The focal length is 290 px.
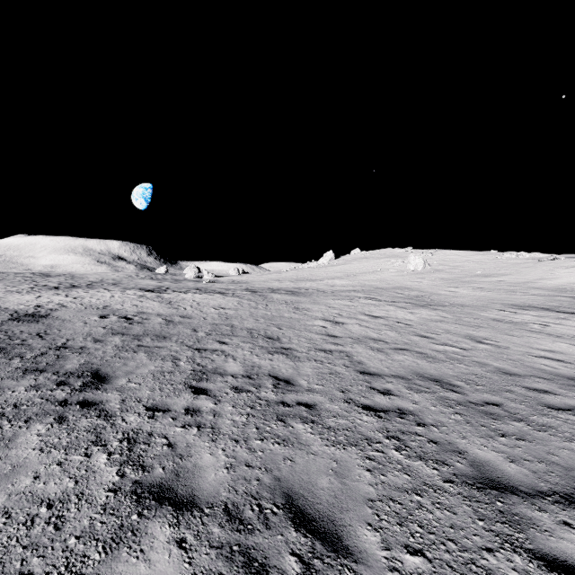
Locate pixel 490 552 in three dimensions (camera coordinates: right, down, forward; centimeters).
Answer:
(196, 256, 278)

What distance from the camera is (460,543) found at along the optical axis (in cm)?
287

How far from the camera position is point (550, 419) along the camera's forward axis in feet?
18.6

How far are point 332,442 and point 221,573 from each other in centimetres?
242

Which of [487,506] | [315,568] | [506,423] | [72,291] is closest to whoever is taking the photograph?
[315,568]

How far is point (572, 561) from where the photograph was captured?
2740 millimetres

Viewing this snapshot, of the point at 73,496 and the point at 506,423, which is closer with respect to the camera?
the point at 73,496

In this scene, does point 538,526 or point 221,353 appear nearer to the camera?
point 538,526

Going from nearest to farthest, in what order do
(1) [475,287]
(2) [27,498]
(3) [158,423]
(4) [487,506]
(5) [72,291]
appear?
1. (2) [27,498]
2. (4) [487,506]
3. (3) [158,423]
4. (5) [72,291]
5. (1) [475,287]

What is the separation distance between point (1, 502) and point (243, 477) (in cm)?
254

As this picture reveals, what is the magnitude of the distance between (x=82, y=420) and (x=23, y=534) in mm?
2245

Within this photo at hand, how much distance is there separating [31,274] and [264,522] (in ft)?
215

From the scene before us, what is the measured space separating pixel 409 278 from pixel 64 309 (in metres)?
36.5

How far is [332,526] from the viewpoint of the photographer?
2.98 meters

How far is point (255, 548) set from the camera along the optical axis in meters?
2.69

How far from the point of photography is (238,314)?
53.6 ft

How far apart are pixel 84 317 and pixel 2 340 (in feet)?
14.4

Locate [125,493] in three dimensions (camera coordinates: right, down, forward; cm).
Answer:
(-184, 234, 326)

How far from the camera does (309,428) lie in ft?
16.1

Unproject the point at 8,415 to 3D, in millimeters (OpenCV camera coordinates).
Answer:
(-4628, 2124, 4770)

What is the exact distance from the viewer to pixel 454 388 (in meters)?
7.03

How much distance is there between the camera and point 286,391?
640 centimetres

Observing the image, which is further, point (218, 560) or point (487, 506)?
point (487, 506)
